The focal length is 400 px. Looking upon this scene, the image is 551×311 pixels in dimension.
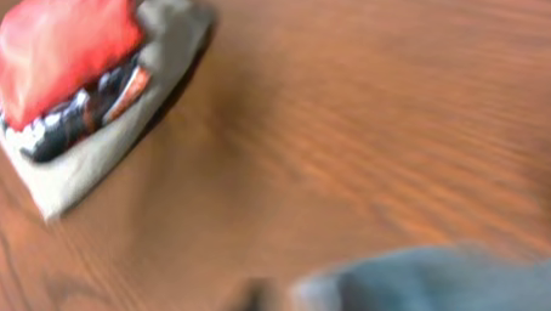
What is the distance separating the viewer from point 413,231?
0.880 ft

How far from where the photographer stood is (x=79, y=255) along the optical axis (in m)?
0.436

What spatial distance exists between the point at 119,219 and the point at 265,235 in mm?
187

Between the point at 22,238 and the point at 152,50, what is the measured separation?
29.3cm

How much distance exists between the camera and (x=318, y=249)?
0.299 metres

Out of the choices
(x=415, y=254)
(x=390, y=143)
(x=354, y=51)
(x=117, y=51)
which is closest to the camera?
(x=415, y=254)

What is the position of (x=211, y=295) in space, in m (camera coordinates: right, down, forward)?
(-0.053, 0.117, 0.330)

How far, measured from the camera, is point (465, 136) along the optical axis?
279 millimetres

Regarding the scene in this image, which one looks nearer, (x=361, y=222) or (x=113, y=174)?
(x=361, y=222)

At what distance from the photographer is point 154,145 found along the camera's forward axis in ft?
1.493

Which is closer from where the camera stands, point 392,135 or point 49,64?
point 392,135

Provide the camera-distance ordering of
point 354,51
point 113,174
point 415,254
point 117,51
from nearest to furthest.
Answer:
1. point 415,254
2. point 354,51
3. point 117,51
4. point 113,174

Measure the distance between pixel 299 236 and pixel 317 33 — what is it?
0.686ft

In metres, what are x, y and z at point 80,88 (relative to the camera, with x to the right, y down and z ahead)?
(-0.217, -0.075, 0.452)

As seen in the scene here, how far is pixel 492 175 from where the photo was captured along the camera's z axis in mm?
258

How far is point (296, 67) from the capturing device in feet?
1.296

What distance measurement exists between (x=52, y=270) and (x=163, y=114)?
0.697ft

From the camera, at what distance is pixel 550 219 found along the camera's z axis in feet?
0.754

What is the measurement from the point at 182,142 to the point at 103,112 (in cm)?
9.1

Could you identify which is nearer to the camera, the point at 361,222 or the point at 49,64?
the point at 361,222

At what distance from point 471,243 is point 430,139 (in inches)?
3.28

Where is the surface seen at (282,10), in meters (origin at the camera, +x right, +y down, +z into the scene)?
(0.008, -0.162, 0.444)

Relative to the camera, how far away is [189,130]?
43.5cm
